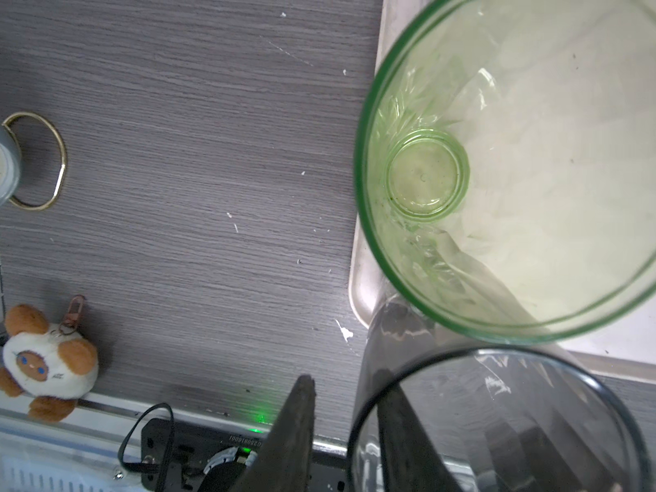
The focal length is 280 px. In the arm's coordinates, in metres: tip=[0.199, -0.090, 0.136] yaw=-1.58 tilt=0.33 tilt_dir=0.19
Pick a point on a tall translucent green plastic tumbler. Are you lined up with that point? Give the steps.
Tall translucent green plastic tumbler: pixel (540, 154)
Where the gripper would land: (351, 283)
Error right in the image ≈ 0.124 m
Error up in the image ≈ 0.087 m
Image right, in the arm's axes = (cos(yaw), sin(yaw)) = (cos(-1.58), sin(-1.58)) = (-0.009, -1.000)
Image up, in the arm's axes = (-sin(yaw), cos(yaw)) = (1.000, -0.009)
Move = error right · image right + error up · image up = 0.124 · (-0.009, -1.000) + 0.087 · (1.000, -0.009) = (0.086, -0.125) m
New position = tip + move = (0.199, -0.090) + (0.086, -0.125) = (0.285, -0.215) m
Length of the move = √(0.086² + (-0.125)²) = 0.152 m
Lined up (within 0.02 m)? 0.152 ≥ 0.02, so no
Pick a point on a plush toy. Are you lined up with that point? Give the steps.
Plush toy: pixel (51, 363)
Where the gripper would land: (351, 283)
Error right in the image ≈ -0.240 m
Error up in the image ≈ -0.060 m
Image right, in the arm's axes = (cos(yaw), sin(yaw)) = (cos(-1.58), sin(-1.58)) = (-0.009, -1.000)
Image up, in the arm's axes = (-sin(yaw), cos(yaw)) = (1.000, -0.009)
Move = error right · image right + error up · image up = -0.240 · (-0.009, -1.000) + (-0.060) · (1.000, -0.009) = (-0.058, 0.241) m
New position = tip + move = (0.199, -0.090) + (-0.058, 0.241) = (0.141, 0.151) m
Length of the move = √((-0.058)² + 0.241²) = 0.248 m
Lined up (within 0.02 m)? 0.248 ≥ 0.02, so no
